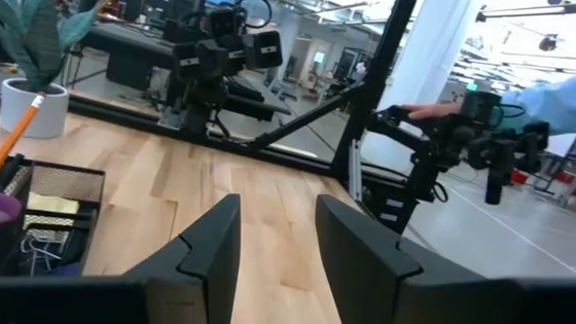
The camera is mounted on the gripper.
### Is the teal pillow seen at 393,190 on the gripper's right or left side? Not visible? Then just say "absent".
absent

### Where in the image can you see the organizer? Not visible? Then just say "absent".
40,209

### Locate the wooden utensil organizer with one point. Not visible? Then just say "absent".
absent

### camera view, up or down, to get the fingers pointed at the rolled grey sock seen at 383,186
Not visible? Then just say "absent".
absent

